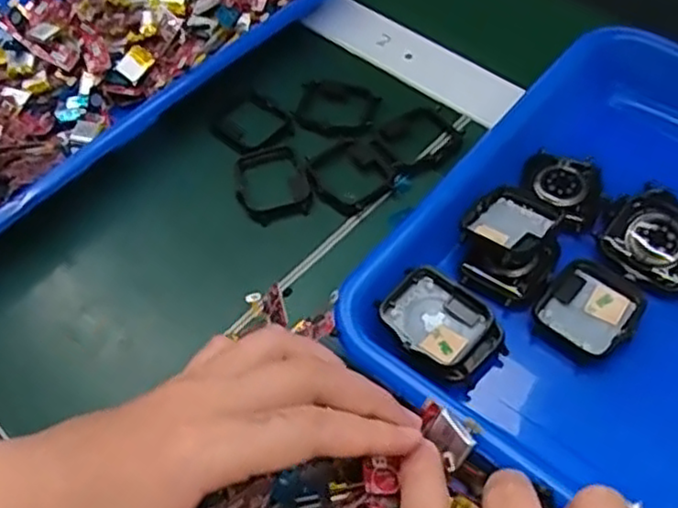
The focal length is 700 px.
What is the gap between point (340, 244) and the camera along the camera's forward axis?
0.364m

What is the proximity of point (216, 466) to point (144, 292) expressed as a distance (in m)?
0.145

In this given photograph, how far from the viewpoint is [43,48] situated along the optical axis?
1.396 ft

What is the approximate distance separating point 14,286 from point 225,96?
16.4 centimetres

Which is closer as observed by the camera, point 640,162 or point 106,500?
point 106,500

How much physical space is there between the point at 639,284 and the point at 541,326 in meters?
0.048

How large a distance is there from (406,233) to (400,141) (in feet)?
0.313

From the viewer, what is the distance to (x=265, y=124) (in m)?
0.407

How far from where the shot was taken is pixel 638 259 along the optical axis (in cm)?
32.5

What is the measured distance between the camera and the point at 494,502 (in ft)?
0.728

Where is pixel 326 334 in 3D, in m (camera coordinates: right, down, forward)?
(-0.005, 0.033, 0.291)

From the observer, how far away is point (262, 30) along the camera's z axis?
0.422 meters

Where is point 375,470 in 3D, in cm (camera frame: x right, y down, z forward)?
(1.3, 7.8, 25.4)

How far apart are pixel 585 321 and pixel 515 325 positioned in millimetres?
29

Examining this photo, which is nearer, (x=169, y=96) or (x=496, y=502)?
(x=496, y=502)

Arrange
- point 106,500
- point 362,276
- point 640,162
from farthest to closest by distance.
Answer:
point 640,162, point 362,276, point 106,500

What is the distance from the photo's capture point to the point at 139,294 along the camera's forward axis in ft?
1.123

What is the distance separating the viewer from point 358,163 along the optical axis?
0.388 meters

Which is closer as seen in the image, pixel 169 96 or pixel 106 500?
pixel 106 500

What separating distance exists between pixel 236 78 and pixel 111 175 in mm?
98

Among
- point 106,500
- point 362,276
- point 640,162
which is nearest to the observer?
point 106,500

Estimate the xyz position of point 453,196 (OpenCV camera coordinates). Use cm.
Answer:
(5.3, -2.7, 32.8)

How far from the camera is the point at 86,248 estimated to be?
366mm
